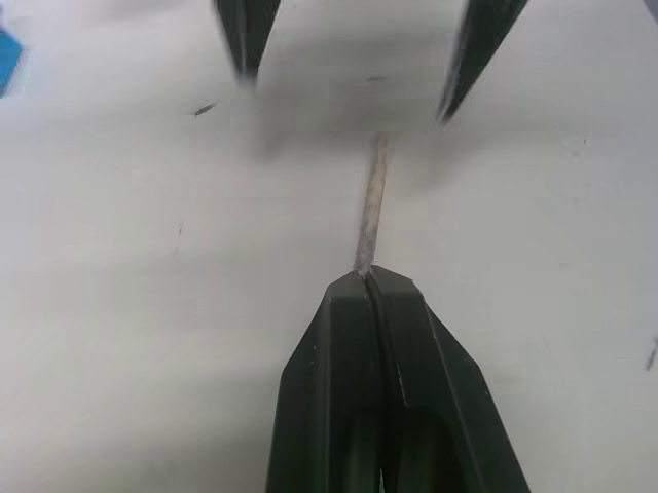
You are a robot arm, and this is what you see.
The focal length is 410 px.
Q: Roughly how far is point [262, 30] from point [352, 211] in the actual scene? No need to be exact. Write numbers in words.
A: five centimetres
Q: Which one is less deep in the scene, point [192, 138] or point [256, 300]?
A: point [256, 300]
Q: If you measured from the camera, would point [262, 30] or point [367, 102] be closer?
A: point [262, 30]
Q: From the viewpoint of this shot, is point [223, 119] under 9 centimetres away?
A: nope
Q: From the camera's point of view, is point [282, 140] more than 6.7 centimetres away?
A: yep
